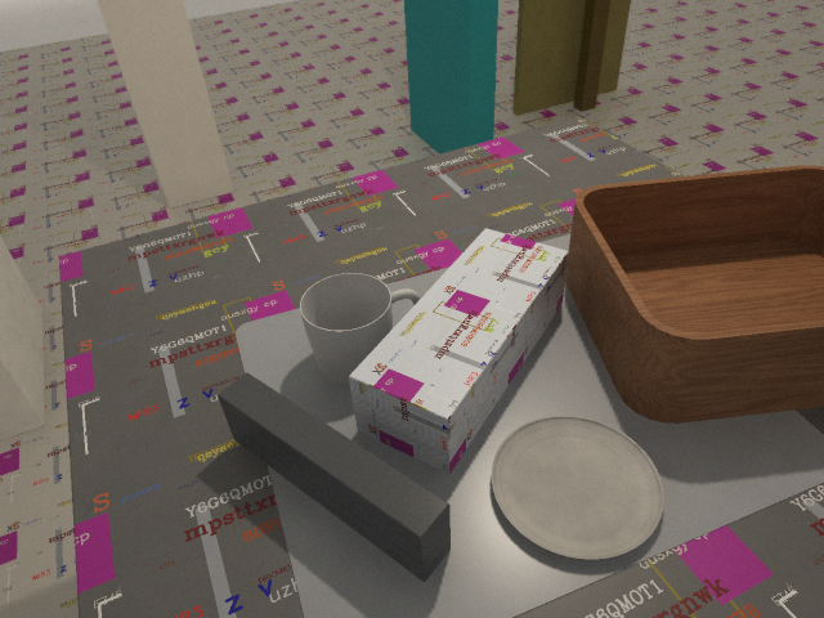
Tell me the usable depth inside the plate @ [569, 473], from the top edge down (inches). Approx. 0.3 inches.
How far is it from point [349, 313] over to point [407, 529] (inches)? Approx. 11.1 inches.
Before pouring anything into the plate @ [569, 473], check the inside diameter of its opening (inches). Approx. 5.2 inches.
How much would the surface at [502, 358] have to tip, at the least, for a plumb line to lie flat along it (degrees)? Approx. 0 deg.
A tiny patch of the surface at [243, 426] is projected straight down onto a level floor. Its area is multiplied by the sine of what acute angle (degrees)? Approx. 0 deg.
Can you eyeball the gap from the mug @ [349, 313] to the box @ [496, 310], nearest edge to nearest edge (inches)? Approx. 0.4 inches.
